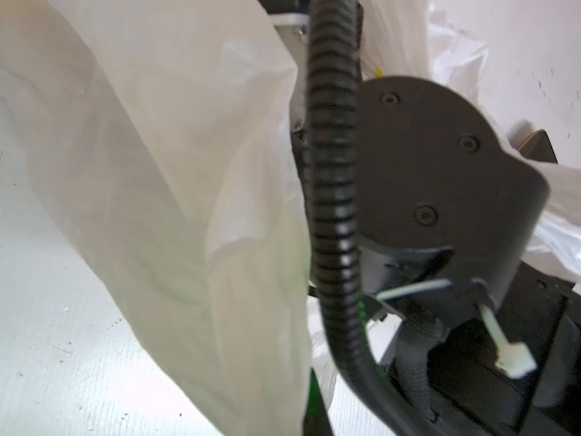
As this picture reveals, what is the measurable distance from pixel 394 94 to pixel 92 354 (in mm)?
254

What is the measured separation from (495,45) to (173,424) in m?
0.53

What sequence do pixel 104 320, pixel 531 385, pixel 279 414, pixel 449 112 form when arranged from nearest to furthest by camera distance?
pixel 279 414 < pixel 449 112 < pixel 531 385 < pixel 104 320

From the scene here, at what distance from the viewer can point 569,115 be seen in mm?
500

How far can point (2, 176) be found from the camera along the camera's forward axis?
222 mm

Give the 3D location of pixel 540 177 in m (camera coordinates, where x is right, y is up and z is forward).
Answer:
(0.069, 0.011, 0.094)

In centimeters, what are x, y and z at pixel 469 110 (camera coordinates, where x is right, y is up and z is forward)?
(5.5, 3.1, 10.3)

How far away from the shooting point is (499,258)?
0.09m

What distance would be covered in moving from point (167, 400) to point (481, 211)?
0.861 feet

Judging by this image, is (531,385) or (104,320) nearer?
(531,385)

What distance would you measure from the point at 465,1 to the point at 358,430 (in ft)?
1.54

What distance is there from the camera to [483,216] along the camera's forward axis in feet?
0.30

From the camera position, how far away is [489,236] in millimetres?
88

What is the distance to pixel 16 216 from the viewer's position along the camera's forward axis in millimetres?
225

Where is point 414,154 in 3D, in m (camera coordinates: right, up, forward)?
(0.036, 0.017, 0.097)

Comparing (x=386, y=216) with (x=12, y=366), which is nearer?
(x=386, y=216)

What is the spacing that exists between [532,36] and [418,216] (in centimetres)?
53.8

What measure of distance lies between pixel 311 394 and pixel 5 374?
240 millimetres

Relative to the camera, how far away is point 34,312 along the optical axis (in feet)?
0.76

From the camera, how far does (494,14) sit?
16.84 inches

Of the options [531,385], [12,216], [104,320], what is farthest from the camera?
[104,320]

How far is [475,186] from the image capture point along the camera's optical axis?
0.306 ft

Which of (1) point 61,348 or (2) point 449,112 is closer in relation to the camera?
(2) point 449,112
